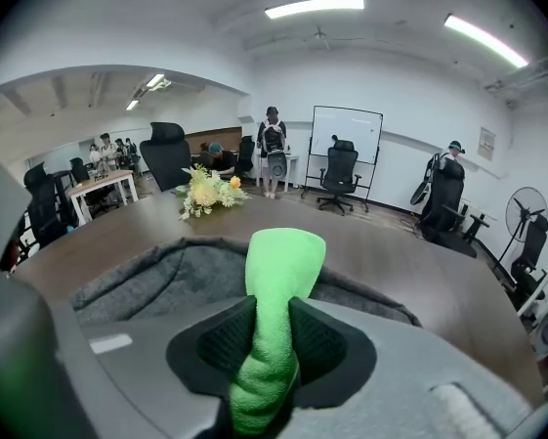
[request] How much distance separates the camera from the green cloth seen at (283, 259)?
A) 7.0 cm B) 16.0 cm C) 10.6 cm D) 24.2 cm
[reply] C
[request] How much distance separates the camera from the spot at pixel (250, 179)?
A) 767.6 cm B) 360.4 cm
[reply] B
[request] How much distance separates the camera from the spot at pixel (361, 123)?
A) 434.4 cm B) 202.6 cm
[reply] B
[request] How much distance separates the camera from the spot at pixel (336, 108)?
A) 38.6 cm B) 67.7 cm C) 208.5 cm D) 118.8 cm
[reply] C
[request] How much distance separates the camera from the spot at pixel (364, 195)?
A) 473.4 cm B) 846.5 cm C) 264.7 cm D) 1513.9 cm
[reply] C
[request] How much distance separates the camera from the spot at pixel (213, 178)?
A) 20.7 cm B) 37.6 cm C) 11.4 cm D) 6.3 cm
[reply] B
